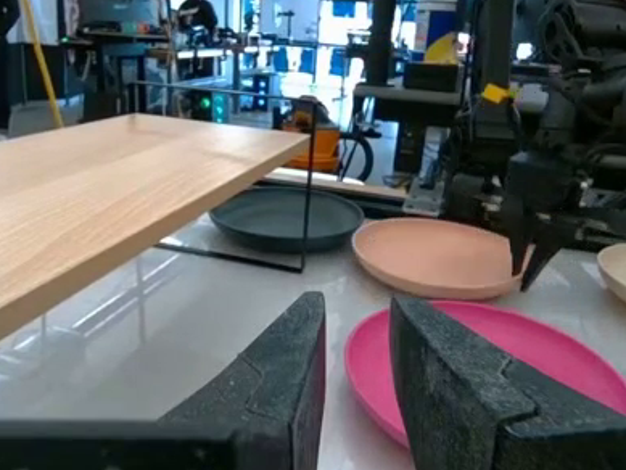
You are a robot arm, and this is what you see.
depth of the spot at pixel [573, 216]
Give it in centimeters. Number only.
48.6
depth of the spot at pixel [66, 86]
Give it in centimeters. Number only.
407.6
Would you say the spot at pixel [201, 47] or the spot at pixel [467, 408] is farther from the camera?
spot at pixel [201, 47]
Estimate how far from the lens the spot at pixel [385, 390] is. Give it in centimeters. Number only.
36.6
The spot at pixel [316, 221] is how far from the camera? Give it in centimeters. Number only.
66.2
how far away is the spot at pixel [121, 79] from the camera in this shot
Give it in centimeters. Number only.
370.1
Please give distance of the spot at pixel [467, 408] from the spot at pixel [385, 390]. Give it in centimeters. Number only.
31.5
